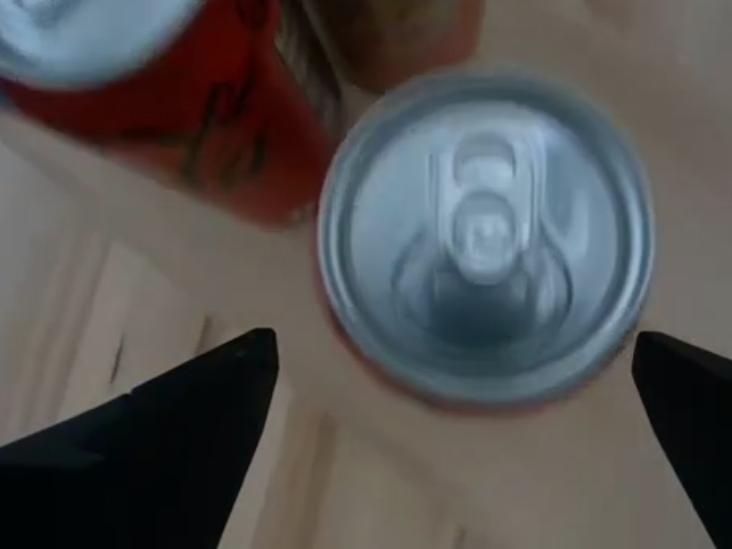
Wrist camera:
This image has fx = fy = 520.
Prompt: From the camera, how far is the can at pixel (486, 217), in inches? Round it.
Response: about 4 in

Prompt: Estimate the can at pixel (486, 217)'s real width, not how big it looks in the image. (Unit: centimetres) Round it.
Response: about 6 cm

